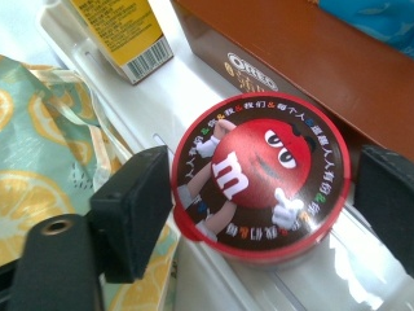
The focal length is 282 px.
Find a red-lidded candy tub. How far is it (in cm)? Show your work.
Pixel: (259, 171)
Edges: (181, 139), (340, 213)
Size in pixels = √((340 − 181)² + (213 − 139)²) = 175 px
Actual size ≈ 5.9 cm
Depth = focal length × actual size / size in pixels = 282 × 5.9 / 175 = 9.5 cm
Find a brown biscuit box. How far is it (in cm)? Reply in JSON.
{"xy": [362, 71], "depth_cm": 13.4}
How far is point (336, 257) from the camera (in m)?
0.15
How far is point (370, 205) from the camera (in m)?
0.09
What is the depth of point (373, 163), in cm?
8.4
